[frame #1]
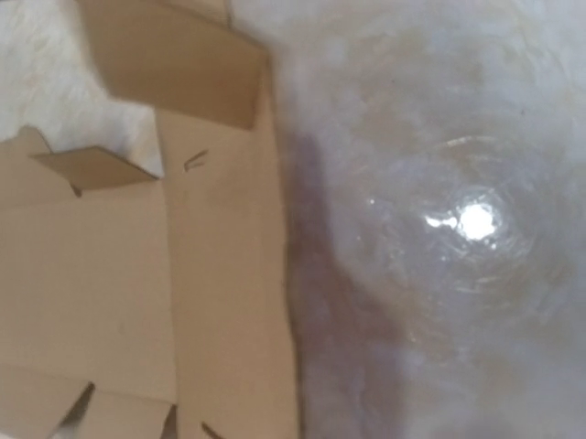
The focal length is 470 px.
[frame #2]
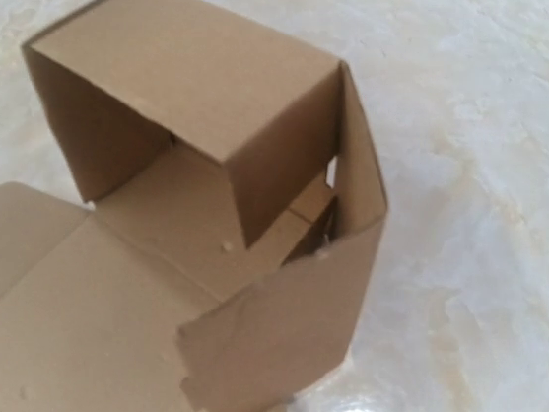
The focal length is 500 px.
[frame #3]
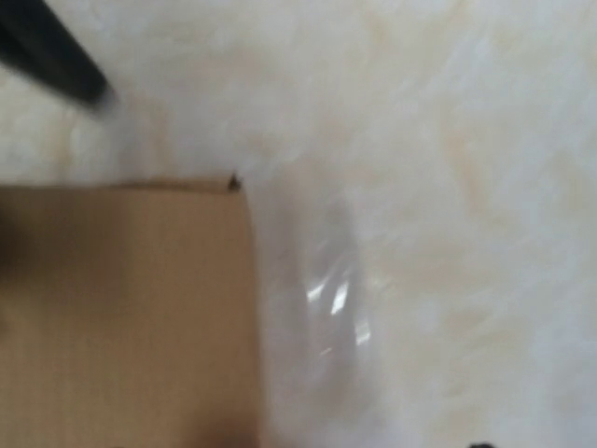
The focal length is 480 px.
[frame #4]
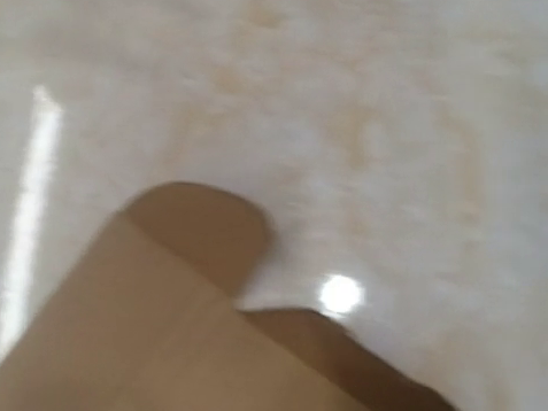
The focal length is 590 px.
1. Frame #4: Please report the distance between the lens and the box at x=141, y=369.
215mm
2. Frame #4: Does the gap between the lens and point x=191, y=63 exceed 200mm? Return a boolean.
True
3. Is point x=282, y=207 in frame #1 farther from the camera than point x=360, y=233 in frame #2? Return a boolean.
True
